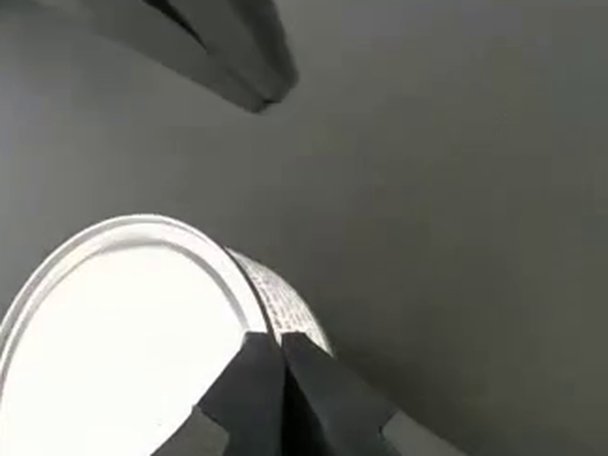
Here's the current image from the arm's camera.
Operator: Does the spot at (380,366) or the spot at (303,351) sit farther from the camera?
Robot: the spot at (380,366)
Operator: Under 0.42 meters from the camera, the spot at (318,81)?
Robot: yes
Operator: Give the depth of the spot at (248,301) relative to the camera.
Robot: ~0.116 meters
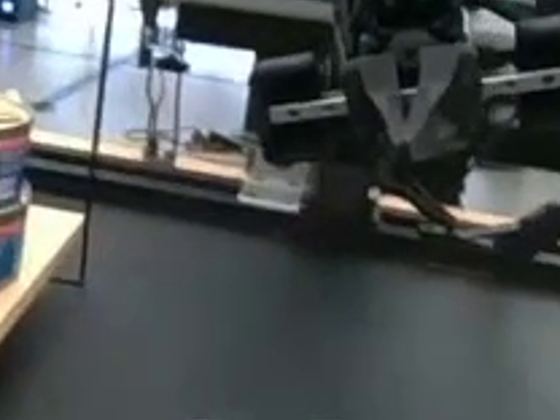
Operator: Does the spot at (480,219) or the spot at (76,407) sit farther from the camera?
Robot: the spot at (480,219)
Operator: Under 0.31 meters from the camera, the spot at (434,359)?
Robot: no
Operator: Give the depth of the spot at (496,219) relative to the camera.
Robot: ~0.815 meters
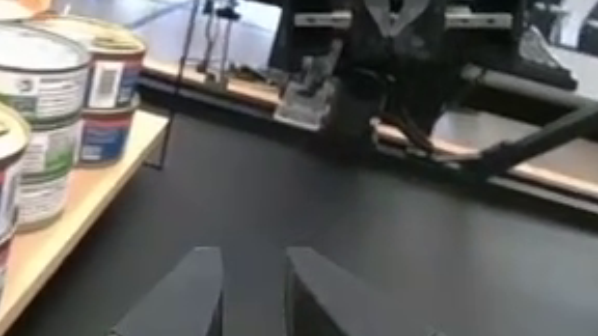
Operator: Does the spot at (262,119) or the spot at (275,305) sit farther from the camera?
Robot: the spot at (262,119)
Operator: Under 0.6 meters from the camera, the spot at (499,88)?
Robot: no
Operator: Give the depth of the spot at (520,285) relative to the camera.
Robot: ~0.588 meters
